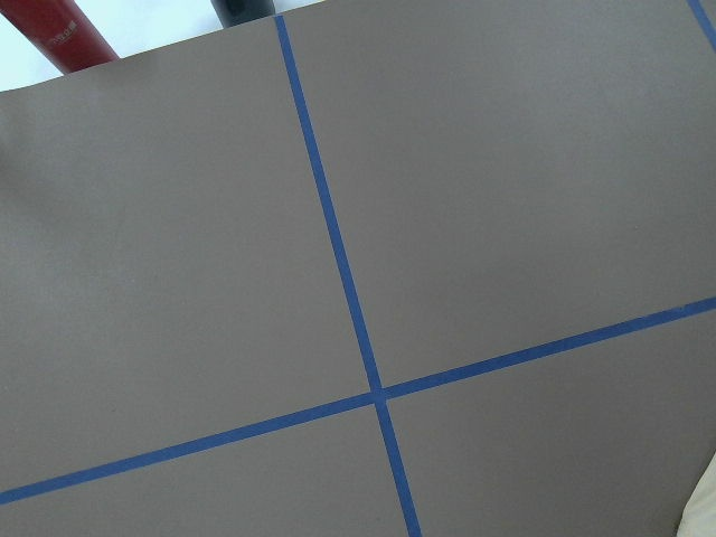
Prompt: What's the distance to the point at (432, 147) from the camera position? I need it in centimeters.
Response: 48.9

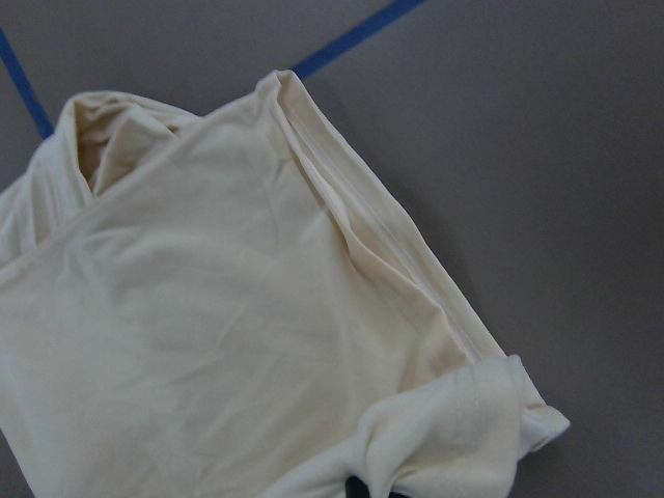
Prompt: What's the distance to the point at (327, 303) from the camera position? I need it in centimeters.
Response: 27.5

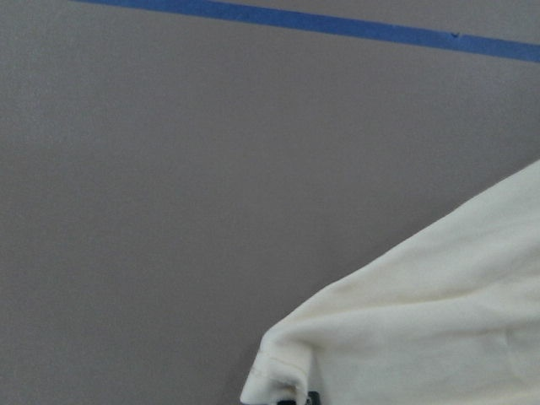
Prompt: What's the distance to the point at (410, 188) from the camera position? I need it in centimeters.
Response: 17.8

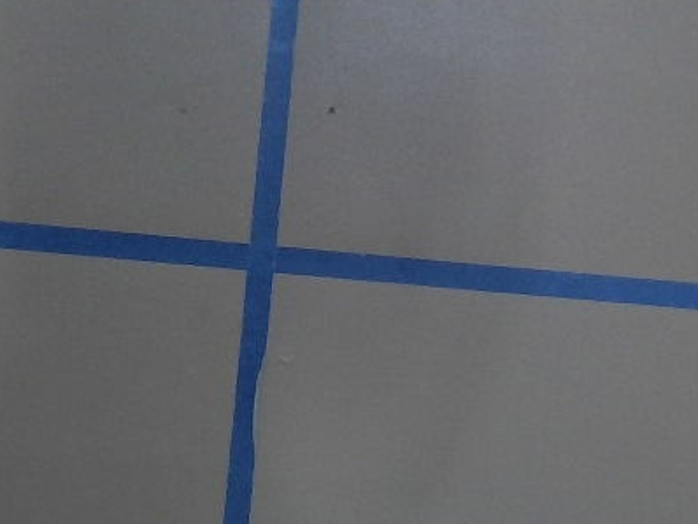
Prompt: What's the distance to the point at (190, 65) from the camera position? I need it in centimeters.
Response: 30.3

